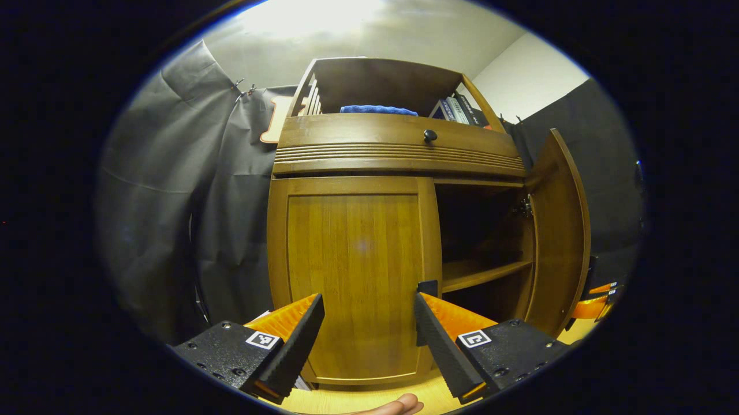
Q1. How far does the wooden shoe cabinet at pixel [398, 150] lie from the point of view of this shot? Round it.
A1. ~30 cm.

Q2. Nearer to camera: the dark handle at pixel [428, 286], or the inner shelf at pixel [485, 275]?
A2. The dark handle.

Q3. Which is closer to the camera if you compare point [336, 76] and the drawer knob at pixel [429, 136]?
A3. The drawer knob at pixel [429, 136].

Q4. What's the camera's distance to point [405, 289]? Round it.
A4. ~26 cm.

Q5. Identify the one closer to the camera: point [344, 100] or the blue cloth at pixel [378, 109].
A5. The blue cloth at pixel [378, 109].

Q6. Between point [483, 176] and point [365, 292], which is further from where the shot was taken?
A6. Point [483, 176].

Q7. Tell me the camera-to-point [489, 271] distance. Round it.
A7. ~32 cm.

